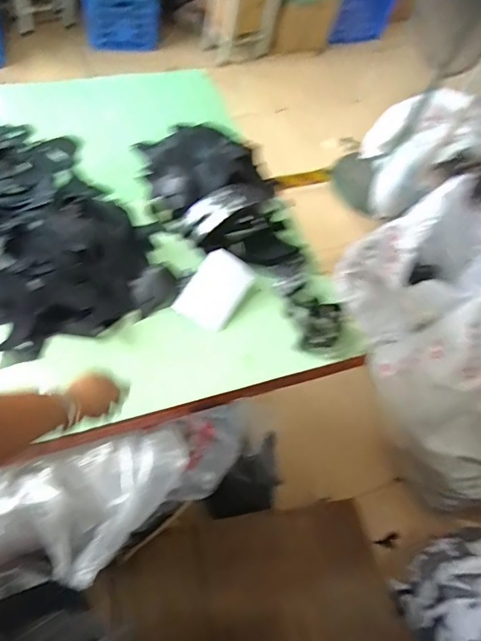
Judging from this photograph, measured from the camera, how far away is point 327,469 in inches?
63.16

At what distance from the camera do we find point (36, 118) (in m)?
1.149

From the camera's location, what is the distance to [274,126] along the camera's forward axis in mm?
2603

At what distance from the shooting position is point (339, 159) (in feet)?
8.127

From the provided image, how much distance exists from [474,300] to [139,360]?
1105 mm

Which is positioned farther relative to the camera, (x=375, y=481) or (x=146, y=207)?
(x=375, y=481)

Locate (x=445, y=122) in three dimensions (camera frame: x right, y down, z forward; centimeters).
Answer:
(82.4, -82.0, 195.1)

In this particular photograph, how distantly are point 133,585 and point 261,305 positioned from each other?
2.814 ft

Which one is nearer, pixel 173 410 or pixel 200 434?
pixel 173 410

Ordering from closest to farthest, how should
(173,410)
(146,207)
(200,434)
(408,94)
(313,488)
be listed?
(173,410) < (200,434) < (146,207) < (313,488) < (408,94)

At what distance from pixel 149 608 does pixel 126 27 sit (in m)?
2.738

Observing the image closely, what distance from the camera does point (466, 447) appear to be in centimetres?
143.0

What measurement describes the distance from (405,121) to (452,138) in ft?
1.246

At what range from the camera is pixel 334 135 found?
8.120 feet

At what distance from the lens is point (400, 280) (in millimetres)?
1634

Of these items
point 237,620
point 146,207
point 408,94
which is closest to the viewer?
point 146,207

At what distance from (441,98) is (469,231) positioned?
73.4cm

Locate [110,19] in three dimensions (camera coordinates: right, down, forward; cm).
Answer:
(-72.8, -164.7, 235.9)

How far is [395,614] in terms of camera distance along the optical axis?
1.313 metres

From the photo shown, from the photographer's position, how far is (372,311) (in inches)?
70.49

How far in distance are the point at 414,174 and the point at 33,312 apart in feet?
5.465

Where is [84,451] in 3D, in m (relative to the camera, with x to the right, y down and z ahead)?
(-0.283, 0.234, 0.763)

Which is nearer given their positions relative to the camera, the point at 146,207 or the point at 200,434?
the point at 200,434
